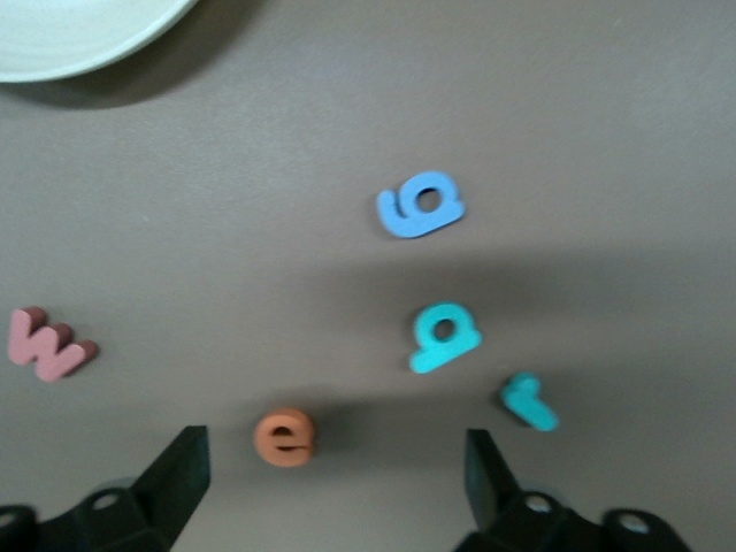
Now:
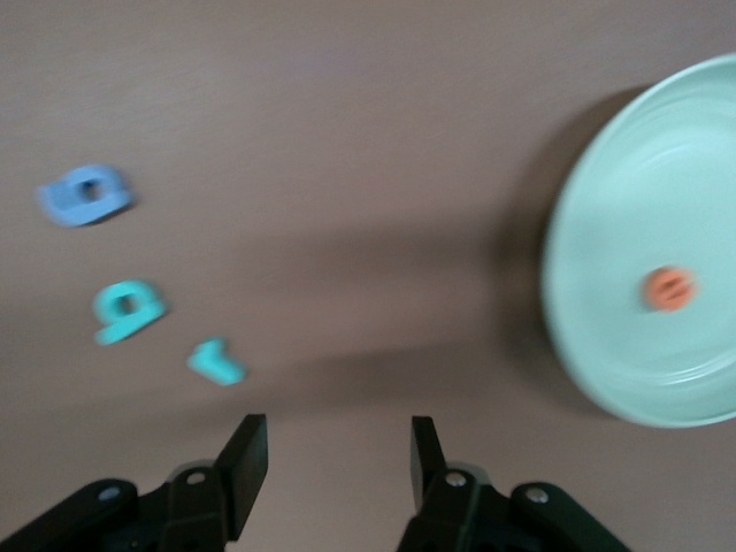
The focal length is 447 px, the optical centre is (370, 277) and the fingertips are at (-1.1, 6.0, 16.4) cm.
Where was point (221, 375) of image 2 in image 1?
[537, 421]
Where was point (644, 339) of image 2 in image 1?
out of view
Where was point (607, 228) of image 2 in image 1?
out of view
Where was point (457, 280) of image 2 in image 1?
out of view
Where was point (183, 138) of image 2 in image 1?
[529, 146]
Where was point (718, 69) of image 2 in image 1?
out of view
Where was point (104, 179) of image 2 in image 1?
[442, 189]
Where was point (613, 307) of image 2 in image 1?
out of view
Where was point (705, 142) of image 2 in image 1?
out of view
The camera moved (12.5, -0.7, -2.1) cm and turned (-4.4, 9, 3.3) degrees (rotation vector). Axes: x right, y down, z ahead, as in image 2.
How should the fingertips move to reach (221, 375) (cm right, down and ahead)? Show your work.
Match in image 1: (537, 421)
Lens distortion: small
Without the rotation = (537, 421) rotated by (4.4, -9, -3.3) degrees = (465, 371)
Parallax in x = 465 - 221 = 244 px
Pixels from centre = 465 - 370 = 95 px
Depth = (focal length * move right - pixels from centre * move ahead) / parallax = (447 * 12.5 - 95 * (-2.1)) / 244 = (5587.5 - (-199.5)) / 244 = 5787 / 244 = 23.7 cm
Right of the camera = (x - centre x) * depth / focal length = (221 - 370) * 23.7 / 447 = -7.9 cm
Down from the camera = (y - centre y) * depth / focal length = (375 - 277) * 23.7 / 447 = 5.2 cm
From the fingertips = (right, down, depth) - fingertips = (-7.9, 5.2, 23.7) - (-1.1, 6.0, 16.4) = (-6.8, -0.8, 7.3) cm
Would closing now pinch that exact spot? no
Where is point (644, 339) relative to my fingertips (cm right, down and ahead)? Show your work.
Match in image 1: out of view, so can't triangulate
Estimated depth ~ 26.0 cm
Right of the camera ~ 16.1 cm
Down from the camera ~ 3.7 cm
From the fingertips = (right, down, depth) - fingertips = (16.1, 3.7, 26.0) - (-1.1, 6.0, 16.4) = (17.2, -2.3, 9.6) cm
Would closing now pinch that exact spot? no
